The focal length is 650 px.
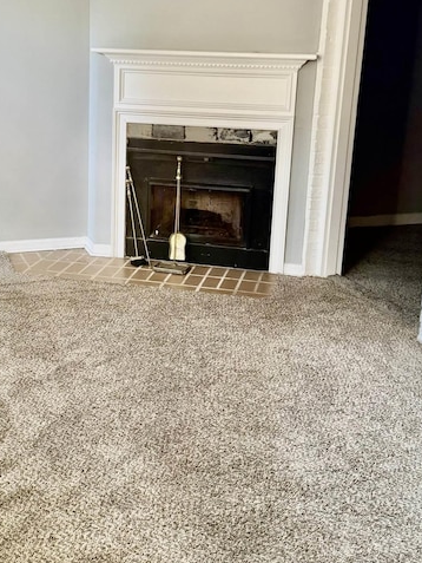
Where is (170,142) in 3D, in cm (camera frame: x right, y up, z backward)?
(-27, 93, -427)

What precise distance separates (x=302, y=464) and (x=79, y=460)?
78 centimetres

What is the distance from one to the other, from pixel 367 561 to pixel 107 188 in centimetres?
310

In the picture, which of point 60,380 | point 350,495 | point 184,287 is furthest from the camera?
point 184,287

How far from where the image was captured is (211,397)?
9.17 ft

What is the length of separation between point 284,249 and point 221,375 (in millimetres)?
1581

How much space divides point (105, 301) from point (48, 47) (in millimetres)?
1840

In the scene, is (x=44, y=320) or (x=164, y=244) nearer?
(x=44, y=320)

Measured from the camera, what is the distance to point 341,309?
12.5ft

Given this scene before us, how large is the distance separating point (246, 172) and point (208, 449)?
2.25 m

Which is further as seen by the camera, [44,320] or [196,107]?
[196,107]

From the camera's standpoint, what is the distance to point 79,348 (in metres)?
3.15

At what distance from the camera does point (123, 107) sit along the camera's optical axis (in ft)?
13.9

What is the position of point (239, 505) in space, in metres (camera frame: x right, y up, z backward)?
(0.09, -0.70, -2.16)

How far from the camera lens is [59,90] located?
14.3ft

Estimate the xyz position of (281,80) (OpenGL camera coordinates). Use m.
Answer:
(0.44, 1.26, -4.01)

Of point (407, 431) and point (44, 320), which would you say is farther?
point (44, 320)

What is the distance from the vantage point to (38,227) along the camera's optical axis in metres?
4.63

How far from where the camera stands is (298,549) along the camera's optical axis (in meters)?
2.00

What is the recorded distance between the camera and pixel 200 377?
9.71 ft

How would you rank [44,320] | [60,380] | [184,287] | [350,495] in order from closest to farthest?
[350,495]
[60,380]
[44,320]
[184,287]

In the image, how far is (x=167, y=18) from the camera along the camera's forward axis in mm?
4053

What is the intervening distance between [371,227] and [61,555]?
4.36m
